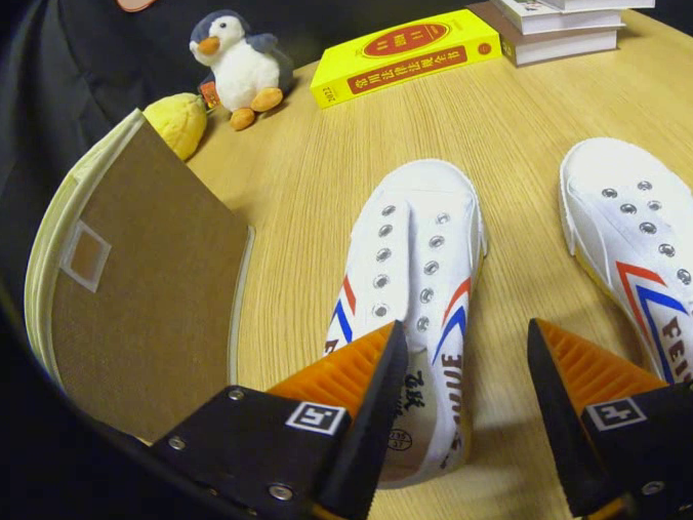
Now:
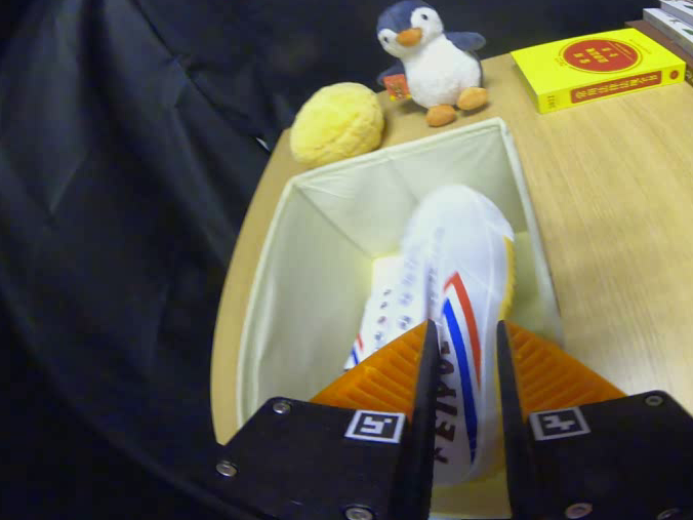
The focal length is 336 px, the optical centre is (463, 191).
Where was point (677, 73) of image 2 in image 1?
[488, 46]
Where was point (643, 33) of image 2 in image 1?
[473, 11]
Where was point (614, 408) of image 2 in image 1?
on the gripper
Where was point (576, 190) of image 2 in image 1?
[303, 187]
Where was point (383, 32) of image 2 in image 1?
[191, 43]
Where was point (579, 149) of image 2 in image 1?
[332, 142]
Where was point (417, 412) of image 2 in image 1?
on the gripper
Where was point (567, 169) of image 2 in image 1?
[308, 165]
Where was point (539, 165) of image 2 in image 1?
[288, 162]
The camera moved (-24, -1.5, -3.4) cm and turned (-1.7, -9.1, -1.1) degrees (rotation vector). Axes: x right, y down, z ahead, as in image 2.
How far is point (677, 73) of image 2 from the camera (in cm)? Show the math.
In image 1: (488, 46)
Lens distortion: too large to triangulate
Depth by eye ≈ 43.1 cm
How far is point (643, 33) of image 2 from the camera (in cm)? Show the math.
In image 1: (473, 11)
Lens distortion: too large to triangulate
Depth by eye ≈ 51.5 cm
